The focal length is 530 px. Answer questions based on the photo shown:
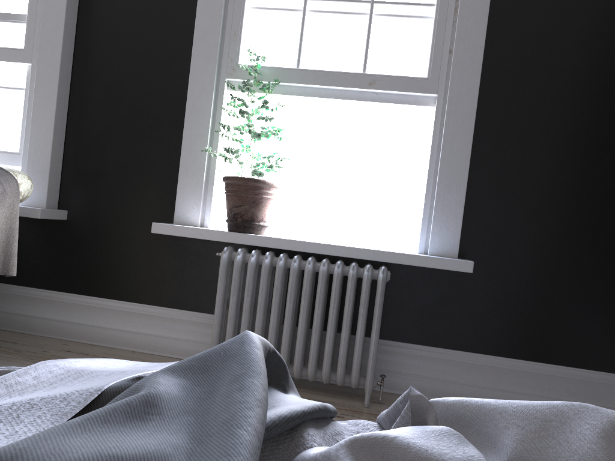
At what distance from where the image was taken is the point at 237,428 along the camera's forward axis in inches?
24.3

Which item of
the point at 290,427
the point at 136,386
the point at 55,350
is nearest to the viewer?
the point at 136,386

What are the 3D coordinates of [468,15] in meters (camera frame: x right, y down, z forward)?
(0.97, -1.36, 3.22)

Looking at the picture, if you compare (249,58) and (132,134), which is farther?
(132,134)

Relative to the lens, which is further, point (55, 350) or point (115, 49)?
point (115, 49)

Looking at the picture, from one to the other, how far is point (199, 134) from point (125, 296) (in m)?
1.25

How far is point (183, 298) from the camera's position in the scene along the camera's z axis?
3670 mm

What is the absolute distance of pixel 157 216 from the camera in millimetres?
3691

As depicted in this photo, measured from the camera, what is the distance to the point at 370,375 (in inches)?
122

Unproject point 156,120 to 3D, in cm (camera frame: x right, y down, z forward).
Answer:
(-104, -83, 368)

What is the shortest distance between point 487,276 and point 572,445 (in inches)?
110

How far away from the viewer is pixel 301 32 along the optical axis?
342 cm

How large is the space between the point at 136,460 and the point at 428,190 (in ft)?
9.68

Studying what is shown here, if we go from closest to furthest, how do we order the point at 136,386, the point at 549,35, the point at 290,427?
the point at 136,386, the point at 290,427, the point at 549,35

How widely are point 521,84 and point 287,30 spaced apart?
4.98 feet

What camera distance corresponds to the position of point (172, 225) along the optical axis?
3363 millimetres

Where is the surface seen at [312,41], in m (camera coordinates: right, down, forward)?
(0.03, -1.28, 3.42)

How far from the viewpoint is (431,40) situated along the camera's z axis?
10.8 ft

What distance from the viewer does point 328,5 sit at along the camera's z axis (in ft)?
11.2

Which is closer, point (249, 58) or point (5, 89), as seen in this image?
point (249, 58)

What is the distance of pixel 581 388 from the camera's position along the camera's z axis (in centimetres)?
326

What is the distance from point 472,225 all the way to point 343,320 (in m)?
1.03

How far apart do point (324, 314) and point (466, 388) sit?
1.01 m
